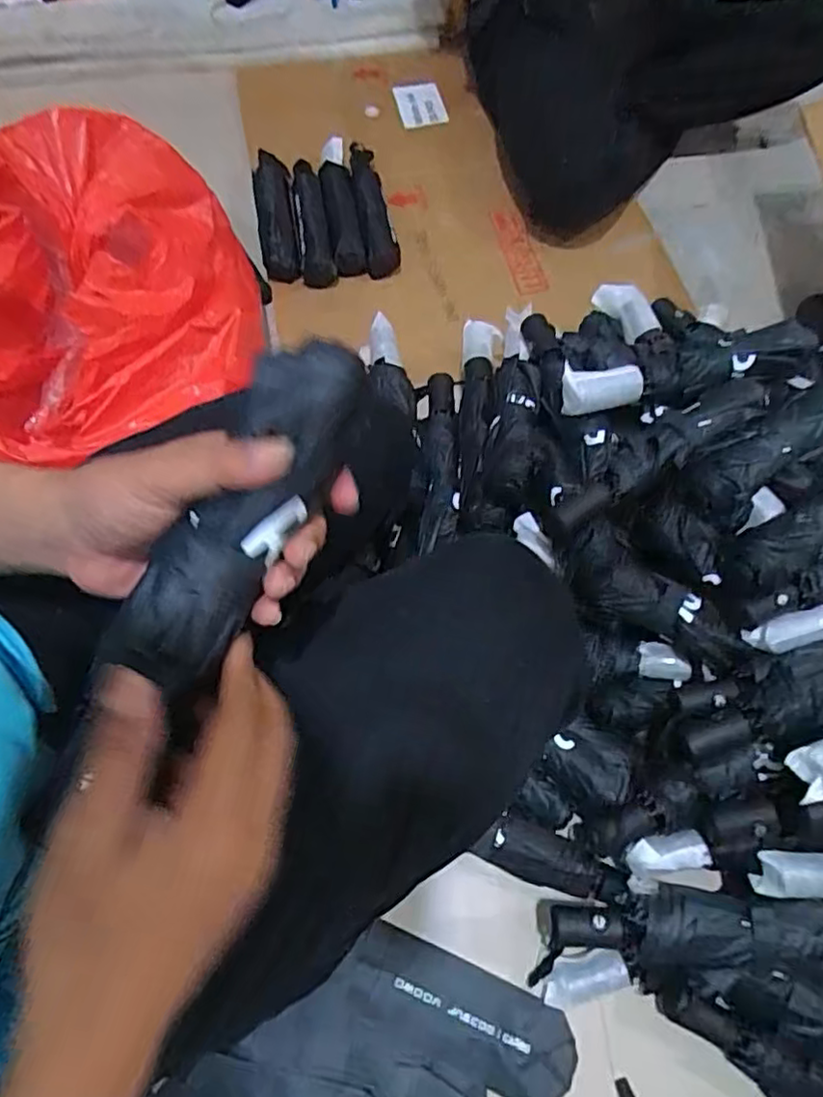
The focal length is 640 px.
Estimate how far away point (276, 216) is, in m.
1.029
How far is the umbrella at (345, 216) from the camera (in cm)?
105.4
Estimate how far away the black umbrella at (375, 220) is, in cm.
107.0
